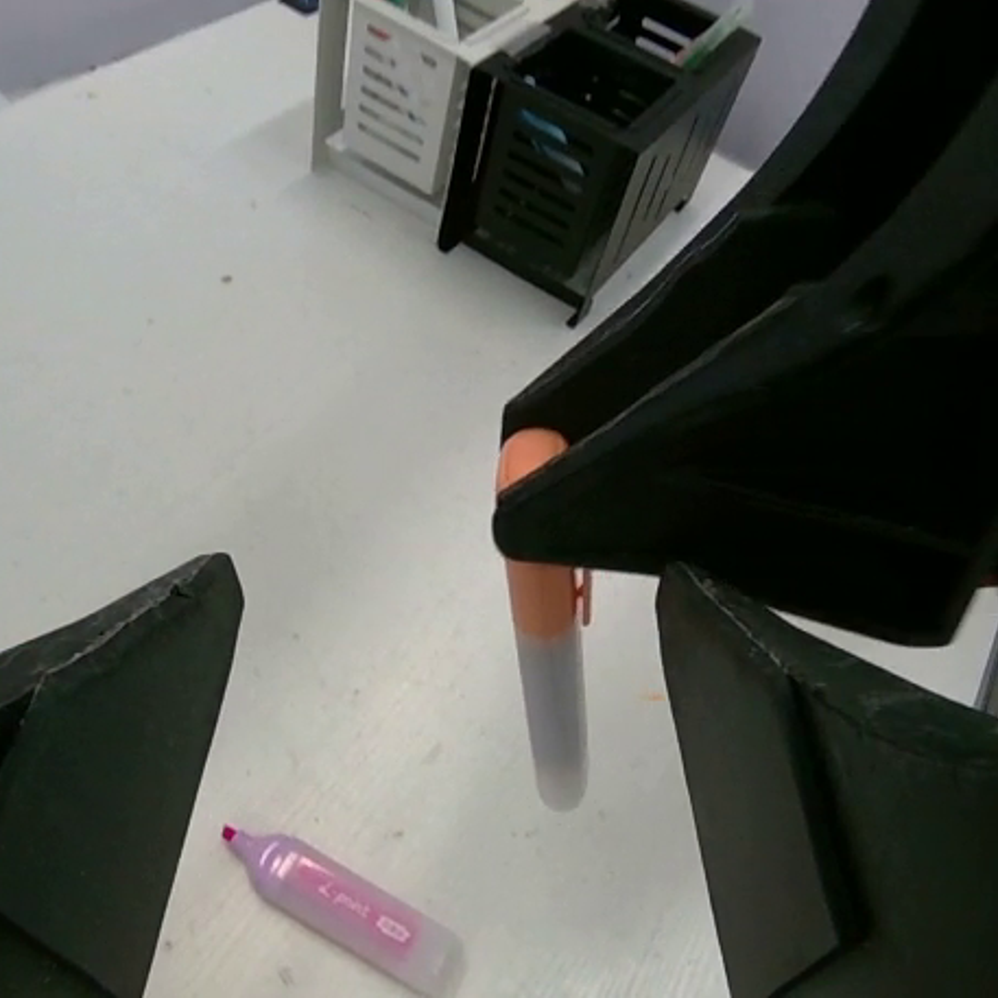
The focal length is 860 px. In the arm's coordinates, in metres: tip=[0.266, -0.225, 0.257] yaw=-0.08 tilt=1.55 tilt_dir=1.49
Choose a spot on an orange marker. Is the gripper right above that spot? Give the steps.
Orange marker: pixel (551, 603)
Spot straight below the gripper: (352, 889)
Error right in the picture ≈ 0.025 m
Error up in the picture ≈ 0.010 m
Picture right, in the arm's axes = (cos(yaw), sin(yaw)) = (cos(-0.08), sin(-0.08)) = (0.997, -0.080)
Picture up, in the arm's axes = (-sin(yaw), cos(yaw)) = (0.080, 0.997)
Move = error right × picture right + error up × picture up = 0.025 × (0.997, -0.080) + 0.010 × (0.080, 0.997) = (0.026, 0.008) m
New position = tip + move = (0.266, -0.225) + (0.026, 0.008) = (0.292, -0.217) m
Length of the move = √(0.026² + 0.008²) = 0.027 m
Lined up (within 0.02 m)? 0.027 ≥ 0.02, so no
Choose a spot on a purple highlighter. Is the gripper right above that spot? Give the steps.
Purple highlighter: pixel (304, 883)
Spot straight below the gripper: (352, 889)
Error right in the picture ≈ -0.019 m
Error up in the picture ≈ 0.001 m
Picture right, in the arm's axes = (cos(yaw), sin(yaw)) = (cos(-0.08), sin(-0.08)) = (0.997, -0.080)
Picture up, in the arm's axes = (-sin(yaw), cos(yaw)) = (0.080, 0.997)
Move = error right × picture right + error up × picture up = -0.019 × (0.997, -0.080) + 0.001 × (0.080, 0.997) = (-0.019, 0.003) m
New position = tip + move = (0.266, -0.225) + (-0.019, 0.003) = (0.247, -0.222) m
Length of the move = √((-0.019)² + 0.003²) = 0.019 m
Lined up (within 0.02 m)? 0.019 < 0.02, so yes
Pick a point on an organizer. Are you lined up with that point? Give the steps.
Organizer: pixel (590, 136)
Spot straight below the gripper: (352, 889)
Error right in the picture ≈ 0.084 m
Error up in the picture ≈ 0.353 m
Picture right, in the arm's axes = (cos(yaw), sin(yaw)) = (cos(-0.08), sin(-0.08)) = (0.997, -0.080)
Picture up, in the arm's axes = (-sin(yaw), cos(yaw)) = (0.080, 0.997)
Move = error right × picture right + error up × picture up = 0.084 × (0.997, -0.080) + 0.353 × (0.080, 0.997) = (0.112, 0.345) m
New position = tip + move = (0.266, -0.225) + (0.112, 0.345) = (0.378, 0.120) m
Length of the move = √(0.112² + 0.345²) = 0.363 m
Lined up (within 0.02 m)? 0.363 ≥ 0.02, so no
